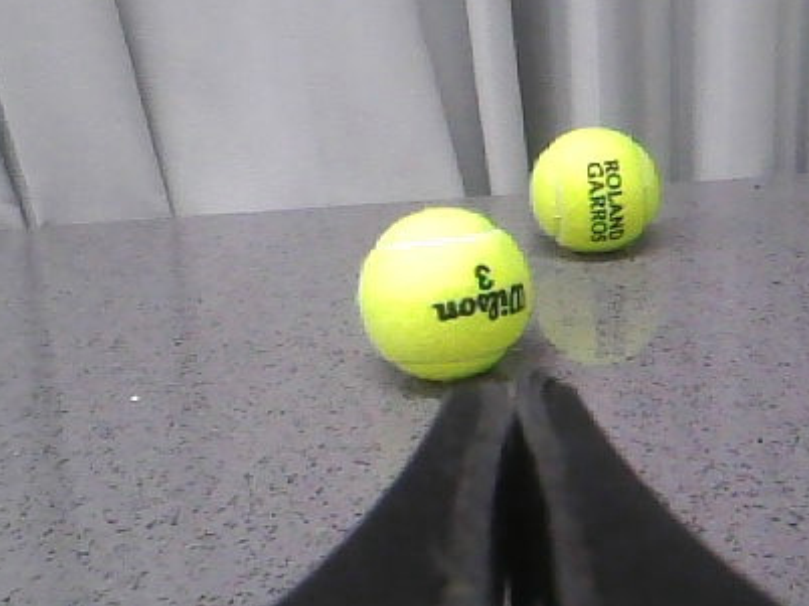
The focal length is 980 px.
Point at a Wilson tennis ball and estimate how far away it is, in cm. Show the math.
Position in the image: (447, 294)
Edges: (382, 354), (504, 231)
Size in pixels = √((504 − 382)² + (354 − 231)²) = 173 px
Real size ≈ 6.6 cm
Depth = focal length × real size / size in pixels = 980 × 6.6 / 173 = 37.4 cm
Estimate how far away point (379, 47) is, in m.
0.638
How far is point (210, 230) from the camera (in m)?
0.632
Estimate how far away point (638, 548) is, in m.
0.079
